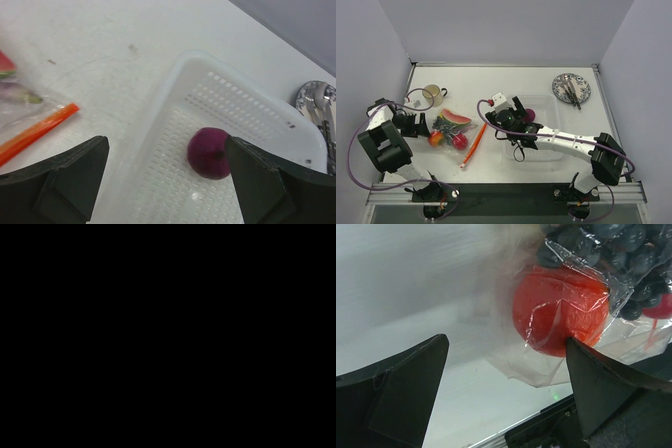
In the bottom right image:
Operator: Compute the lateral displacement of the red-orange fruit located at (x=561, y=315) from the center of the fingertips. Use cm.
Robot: 3.5 cm to the right.
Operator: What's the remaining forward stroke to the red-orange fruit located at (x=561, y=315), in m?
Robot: 0.008 m.
